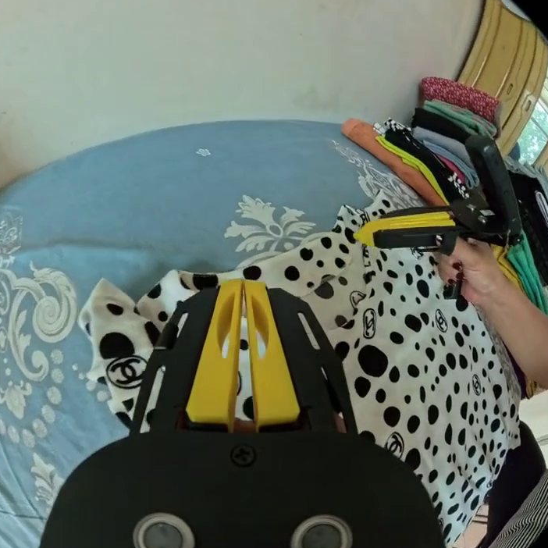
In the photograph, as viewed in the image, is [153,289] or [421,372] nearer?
[153,289]

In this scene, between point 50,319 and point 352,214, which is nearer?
point 50,319

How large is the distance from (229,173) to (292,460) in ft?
1.433

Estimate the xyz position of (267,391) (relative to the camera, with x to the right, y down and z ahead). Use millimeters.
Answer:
(-1, 39, 66)

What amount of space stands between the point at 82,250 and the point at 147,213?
0.115 metres

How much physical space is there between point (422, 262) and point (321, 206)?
245 mm

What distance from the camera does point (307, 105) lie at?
0.654 metres

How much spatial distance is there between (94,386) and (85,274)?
149mm

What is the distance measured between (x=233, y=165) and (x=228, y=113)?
265mm

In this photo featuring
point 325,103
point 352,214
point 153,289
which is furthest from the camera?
point 325,103

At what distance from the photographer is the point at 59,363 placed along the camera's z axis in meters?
0.163

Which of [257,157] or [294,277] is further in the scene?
[257,157]

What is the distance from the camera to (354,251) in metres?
0.381

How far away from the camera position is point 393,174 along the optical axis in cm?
65.5

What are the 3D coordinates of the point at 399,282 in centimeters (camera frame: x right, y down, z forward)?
(23.0, 1.2, 37.0)

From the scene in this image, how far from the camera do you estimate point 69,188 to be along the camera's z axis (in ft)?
0.926

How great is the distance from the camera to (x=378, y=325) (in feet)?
1.018

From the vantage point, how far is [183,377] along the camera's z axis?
0.215ft

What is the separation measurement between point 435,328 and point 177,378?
44.5 cm

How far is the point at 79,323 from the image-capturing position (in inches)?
7.65

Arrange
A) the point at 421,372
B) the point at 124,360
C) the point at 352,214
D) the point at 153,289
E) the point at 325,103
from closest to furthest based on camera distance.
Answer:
the point at 124,360 → the point at 153,289 → the point at 421,372 → the point at 352,214 → the point at 325,103

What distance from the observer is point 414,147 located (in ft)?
1.914

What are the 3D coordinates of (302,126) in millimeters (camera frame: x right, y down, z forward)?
(106, -482, 636)
